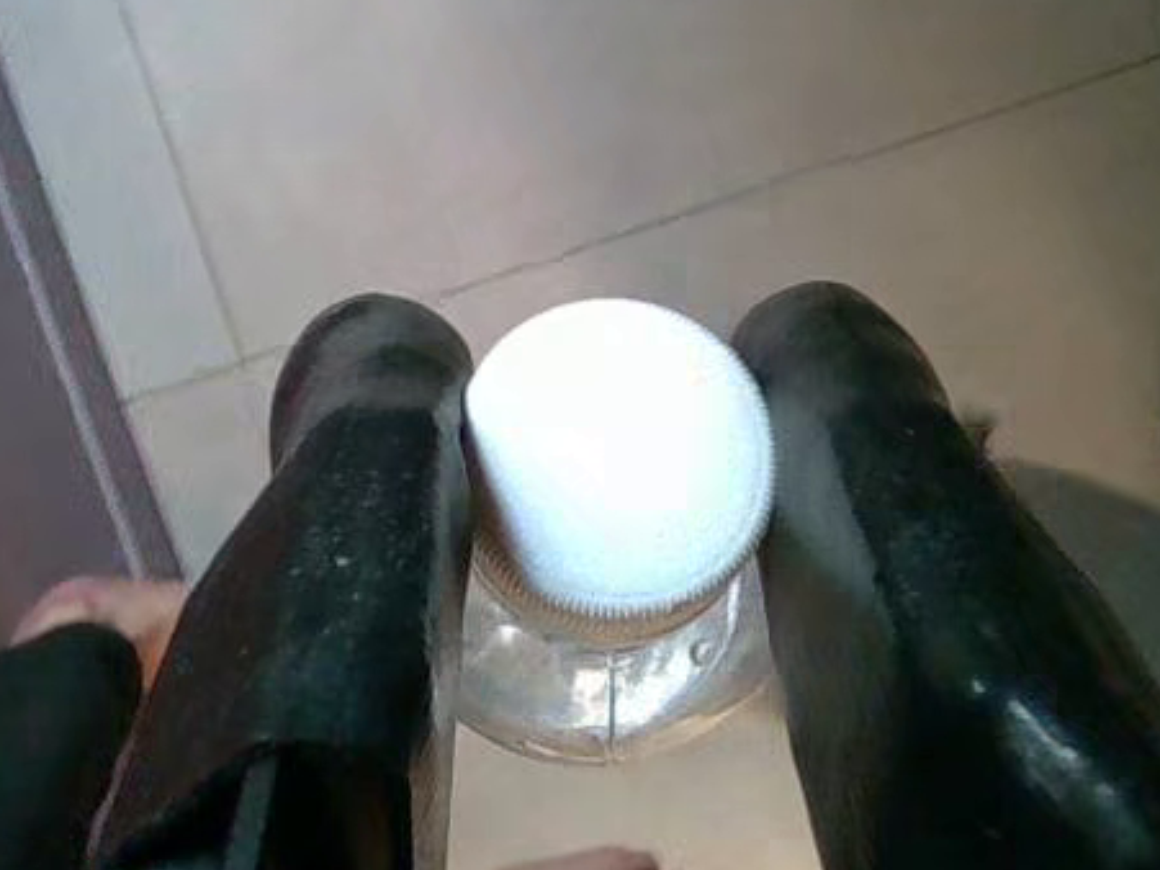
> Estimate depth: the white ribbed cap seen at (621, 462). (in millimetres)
81 mm
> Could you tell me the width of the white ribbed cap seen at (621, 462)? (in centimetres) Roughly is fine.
2 cm
